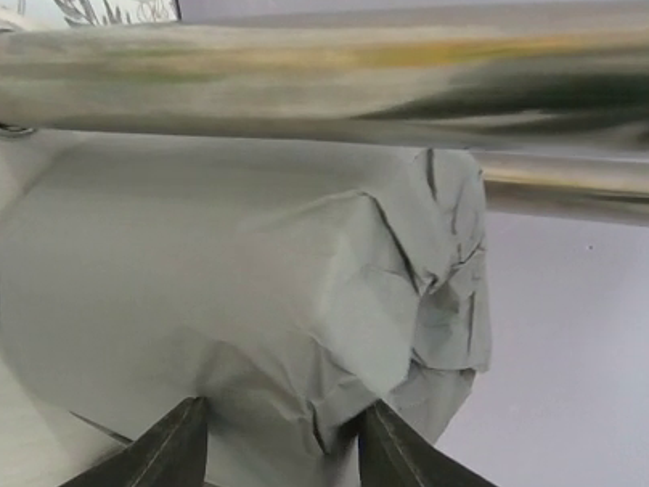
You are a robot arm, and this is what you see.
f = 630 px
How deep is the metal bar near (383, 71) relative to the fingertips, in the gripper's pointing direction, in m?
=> Around 0.018 meters to go.
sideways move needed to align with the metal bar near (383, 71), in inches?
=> About 0.7 inches to the right, I think.
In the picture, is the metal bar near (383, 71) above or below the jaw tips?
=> In the picture, the metal bar near (383, 71) is above the jaw tips.
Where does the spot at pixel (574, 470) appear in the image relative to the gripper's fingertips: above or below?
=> In the image, the spot at pixel (574, 470) is below the gripper's fingertips.
